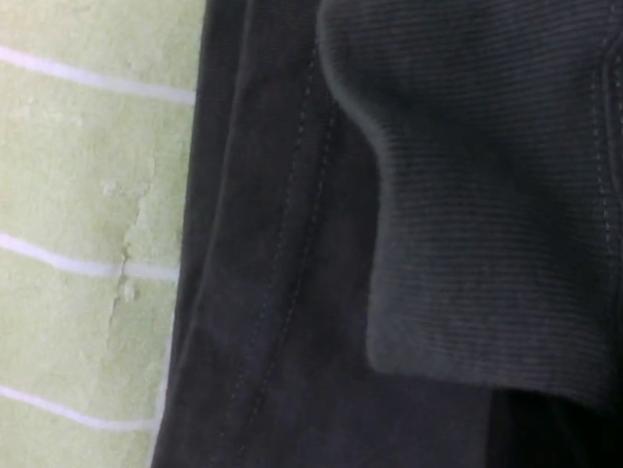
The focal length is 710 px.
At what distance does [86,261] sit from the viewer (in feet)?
0.52

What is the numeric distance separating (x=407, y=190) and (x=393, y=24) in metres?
0.03

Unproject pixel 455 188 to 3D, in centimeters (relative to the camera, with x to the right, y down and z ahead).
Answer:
(2.1, -0.7, 10.4)

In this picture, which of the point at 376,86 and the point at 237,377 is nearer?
the point at 376,86

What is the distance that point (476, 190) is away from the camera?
0.10 m

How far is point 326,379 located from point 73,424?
2.63 inches

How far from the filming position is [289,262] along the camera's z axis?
14.7cm

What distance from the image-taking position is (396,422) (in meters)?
0.15

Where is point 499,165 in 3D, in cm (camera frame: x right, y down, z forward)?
(2.9, -1.1, 10.9)

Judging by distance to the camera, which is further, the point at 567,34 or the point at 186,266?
the point at 186,266

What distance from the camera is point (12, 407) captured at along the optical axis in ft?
0.57

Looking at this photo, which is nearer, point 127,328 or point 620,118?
point 620,118

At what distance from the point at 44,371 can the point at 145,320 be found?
0.091 ft

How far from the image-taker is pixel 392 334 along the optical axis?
0.11 meters

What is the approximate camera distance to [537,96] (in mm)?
111

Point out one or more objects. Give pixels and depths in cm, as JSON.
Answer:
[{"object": "tablecloth", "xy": [57, 144], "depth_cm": 15.0}, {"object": "ribbed sleeve cuff", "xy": [489, 184], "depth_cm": 10.5}]

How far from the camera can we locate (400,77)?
0.11 meters

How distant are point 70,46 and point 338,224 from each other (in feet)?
0.21
